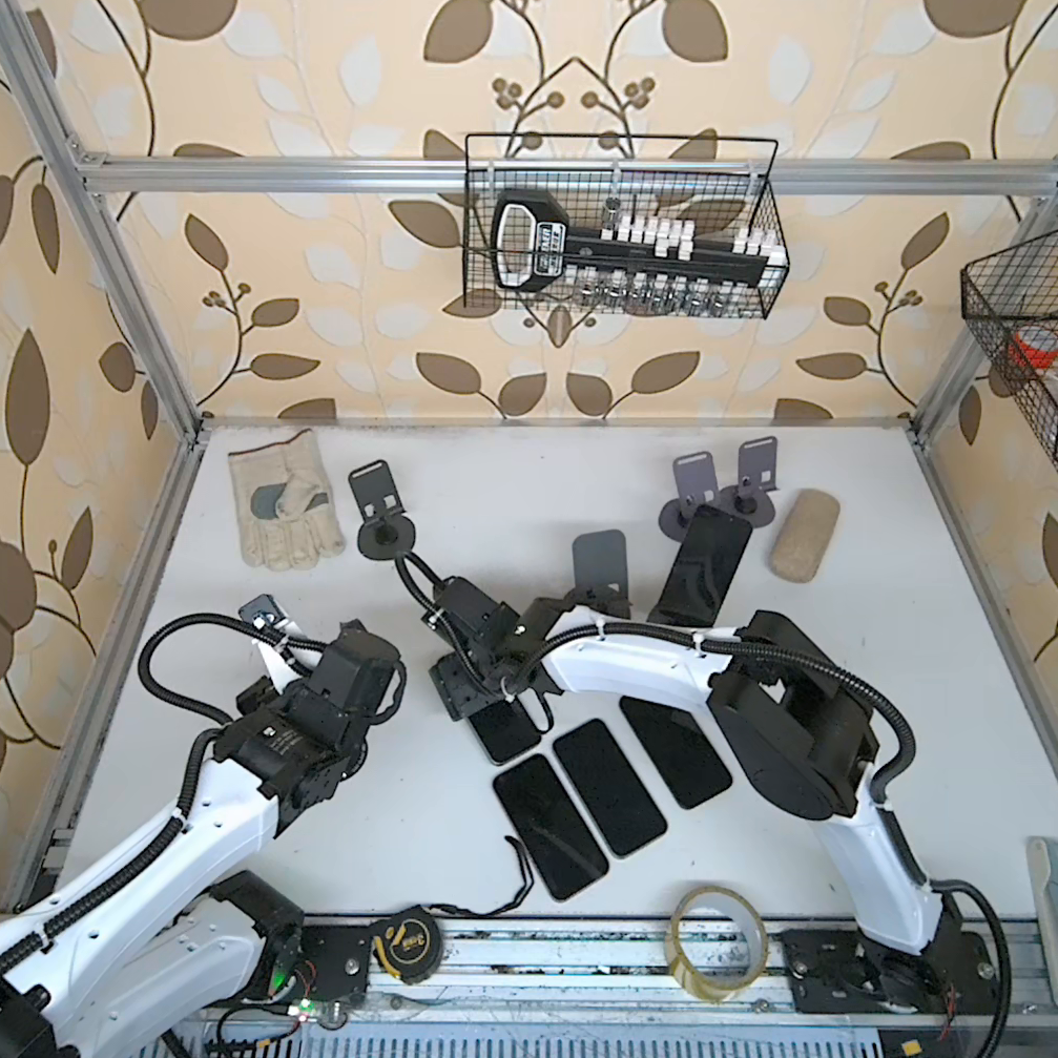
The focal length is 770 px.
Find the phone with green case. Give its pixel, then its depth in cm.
(590, 755), 88.9 cm
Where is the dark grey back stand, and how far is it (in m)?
(387, 532), 1.097 m
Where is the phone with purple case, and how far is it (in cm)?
(551, 829), 104.8 cm
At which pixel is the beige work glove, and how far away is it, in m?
(282, 492), 1.127 m
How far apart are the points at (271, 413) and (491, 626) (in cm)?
69.4
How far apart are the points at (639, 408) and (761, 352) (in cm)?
20.1
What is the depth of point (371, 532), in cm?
109.6
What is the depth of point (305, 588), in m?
1.05
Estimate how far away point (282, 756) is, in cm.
57.9
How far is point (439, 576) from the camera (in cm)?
84.3
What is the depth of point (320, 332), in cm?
113.6
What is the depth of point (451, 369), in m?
1.18
